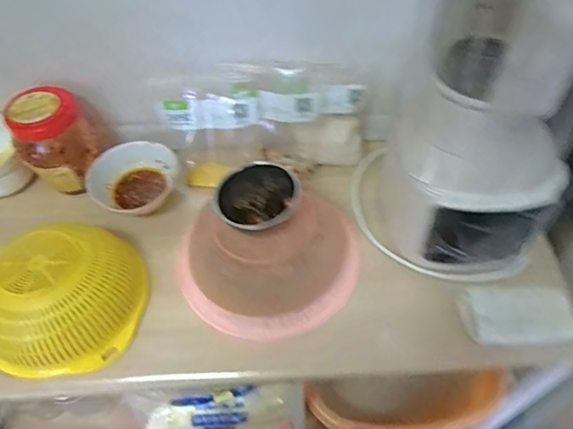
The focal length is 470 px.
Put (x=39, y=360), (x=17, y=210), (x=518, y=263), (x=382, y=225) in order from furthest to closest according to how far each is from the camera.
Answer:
1. (x=17, y=210)
2. (x=382, y=225)
3. (x=518, y=263)
4. (x=39, y=360)

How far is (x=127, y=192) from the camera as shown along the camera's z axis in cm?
75.0

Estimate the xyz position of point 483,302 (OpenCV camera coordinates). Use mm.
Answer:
(256, 114, 599)

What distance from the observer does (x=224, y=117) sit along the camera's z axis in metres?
0.69

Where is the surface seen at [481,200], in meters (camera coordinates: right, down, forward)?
(0.221, -0.016, 0.522)

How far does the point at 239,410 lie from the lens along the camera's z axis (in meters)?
0.76

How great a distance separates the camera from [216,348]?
0.60 metres

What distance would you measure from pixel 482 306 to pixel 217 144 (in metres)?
0.48

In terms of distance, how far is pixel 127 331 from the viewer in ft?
2.03

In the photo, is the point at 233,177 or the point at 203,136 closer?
the point at 233,177

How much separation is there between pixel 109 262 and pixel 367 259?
348 mm

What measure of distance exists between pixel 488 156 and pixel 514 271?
214 millimetres

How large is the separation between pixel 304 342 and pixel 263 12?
1.534 ft

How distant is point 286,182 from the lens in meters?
0.62

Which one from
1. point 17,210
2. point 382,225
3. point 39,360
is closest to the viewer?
point 39,360

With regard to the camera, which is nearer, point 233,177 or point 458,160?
point 458,160

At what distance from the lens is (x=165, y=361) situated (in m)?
0.60

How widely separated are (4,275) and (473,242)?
576 millimetres

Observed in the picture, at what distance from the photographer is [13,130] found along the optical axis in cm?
65.8

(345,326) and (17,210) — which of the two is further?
(17,210)

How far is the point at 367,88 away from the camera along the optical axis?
0.71 m

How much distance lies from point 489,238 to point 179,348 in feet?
1.36

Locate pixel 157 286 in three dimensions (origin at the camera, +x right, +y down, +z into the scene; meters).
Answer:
(-0.178, 0.101, 0.667)
